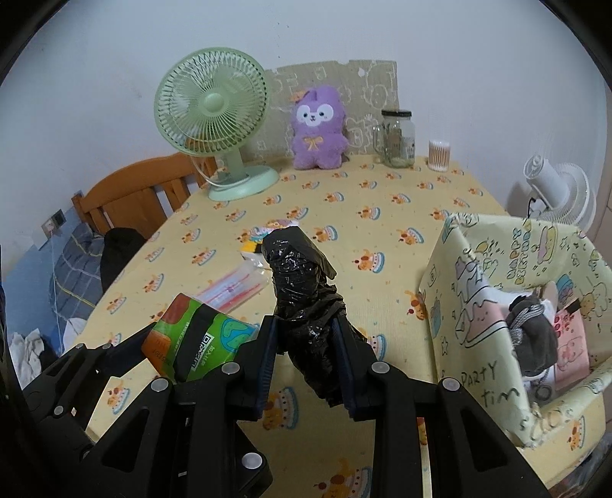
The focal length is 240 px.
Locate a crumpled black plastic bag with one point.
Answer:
[302, 275]

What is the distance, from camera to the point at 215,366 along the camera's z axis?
11.0 cm

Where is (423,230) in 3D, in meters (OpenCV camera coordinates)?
(0.168, -0.048, 0.300)

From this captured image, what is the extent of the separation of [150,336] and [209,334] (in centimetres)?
4.9

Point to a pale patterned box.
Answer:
(508, 306)

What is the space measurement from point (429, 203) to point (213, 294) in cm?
35.4

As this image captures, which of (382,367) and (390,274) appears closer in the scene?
(382,367)

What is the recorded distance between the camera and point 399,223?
31.8cm

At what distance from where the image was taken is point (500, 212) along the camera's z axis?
0.310 meters

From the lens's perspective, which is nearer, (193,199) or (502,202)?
(193,199)

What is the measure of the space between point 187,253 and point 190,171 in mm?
458

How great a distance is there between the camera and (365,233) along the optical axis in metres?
0.310

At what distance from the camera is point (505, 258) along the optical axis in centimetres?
15.1

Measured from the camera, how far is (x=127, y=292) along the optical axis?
28.8 cm

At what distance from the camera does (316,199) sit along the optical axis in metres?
0.408

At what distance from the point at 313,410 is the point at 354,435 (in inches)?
1.47

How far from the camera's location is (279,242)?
0.121 metres

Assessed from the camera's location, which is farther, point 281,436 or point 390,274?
point 390,274

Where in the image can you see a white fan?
(554, 187)

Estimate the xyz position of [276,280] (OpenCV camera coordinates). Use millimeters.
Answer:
(-14, 9, 122)
